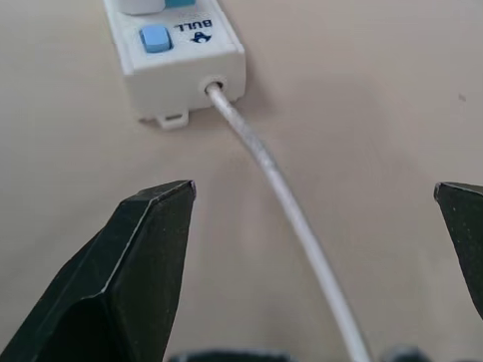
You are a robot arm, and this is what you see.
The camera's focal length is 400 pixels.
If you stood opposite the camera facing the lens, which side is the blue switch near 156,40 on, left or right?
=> right
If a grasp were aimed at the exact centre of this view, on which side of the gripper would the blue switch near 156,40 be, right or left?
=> left
